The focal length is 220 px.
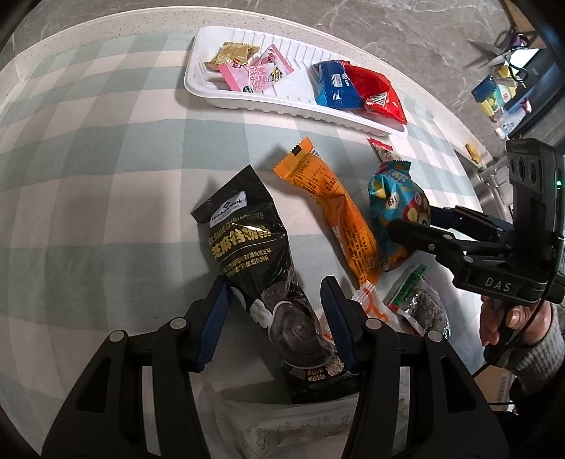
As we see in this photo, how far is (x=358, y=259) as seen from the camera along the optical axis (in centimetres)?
17.7

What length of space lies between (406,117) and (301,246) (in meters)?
0.461

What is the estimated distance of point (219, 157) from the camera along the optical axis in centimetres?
18.2

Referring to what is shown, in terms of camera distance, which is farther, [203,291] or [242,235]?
[203,291]

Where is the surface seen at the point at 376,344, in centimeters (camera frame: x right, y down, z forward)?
(3.4, 4.0, 6.2)

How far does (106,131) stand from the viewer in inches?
5.84

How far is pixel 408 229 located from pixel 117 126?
10.60 inches

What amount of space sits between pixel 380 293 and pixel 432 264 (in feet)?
0.387

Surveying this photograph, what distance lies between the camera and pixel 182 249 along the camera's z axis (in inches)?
5.71

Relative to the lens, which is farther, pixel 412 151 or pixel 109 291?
pixel 412 151

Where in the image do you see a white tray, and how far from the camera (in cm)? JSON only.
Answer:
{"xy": [247, 101], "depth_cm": 19.5}

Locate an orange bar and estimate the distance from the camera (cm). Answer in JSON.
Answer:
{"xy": [332, 205], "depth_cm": 17.8}

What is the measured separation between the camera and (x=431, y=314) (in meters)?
0.171

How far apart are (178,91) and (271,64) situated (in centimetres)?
12.1

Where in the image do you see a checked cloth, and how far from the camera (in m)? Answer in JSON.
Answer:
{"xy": [106, 177], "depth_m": 0.138}

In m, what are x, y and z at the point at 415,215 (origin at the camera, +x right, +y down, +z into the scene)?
(0.104, -0.009, 0.141)

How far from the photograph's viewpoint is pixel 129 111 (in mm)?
165

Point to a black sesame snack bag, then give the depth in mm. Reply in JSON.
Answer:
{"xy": [244, 240], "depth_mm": 113}

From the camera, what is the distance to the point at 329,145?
9.40 inches

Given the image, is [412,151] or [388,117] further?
[412,151]

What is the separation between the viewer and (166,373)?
4.8cm
